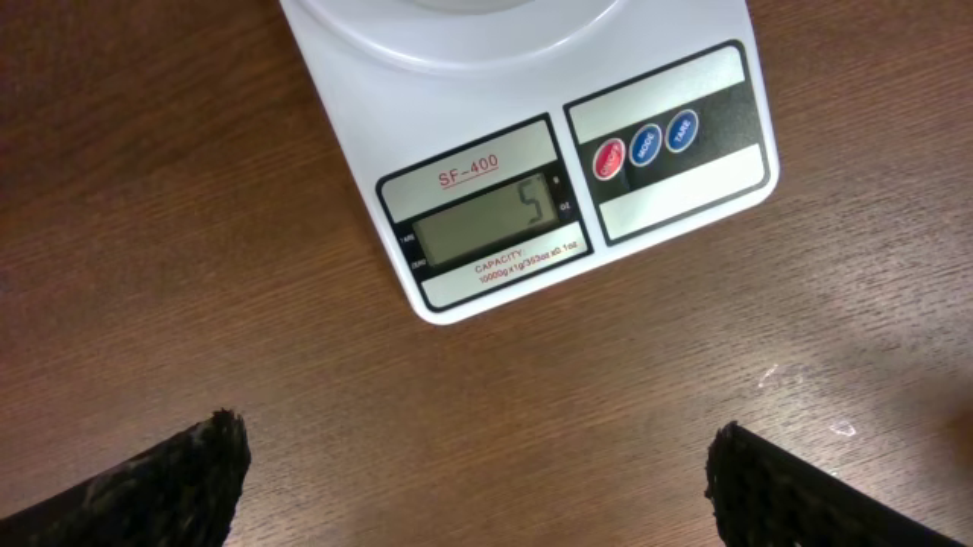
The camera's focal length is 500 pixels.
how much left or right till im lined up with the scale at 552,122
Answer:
2.4 centimeters to the right
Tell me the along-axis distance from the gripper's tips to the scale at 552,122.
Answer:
about 11.4 centimeters
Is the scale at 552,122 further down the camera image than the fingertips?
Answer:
no
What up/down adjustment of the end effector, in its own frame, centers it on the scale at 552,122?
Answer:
4.3 centimeters up
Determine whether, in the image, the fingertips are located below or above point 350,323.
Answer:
below
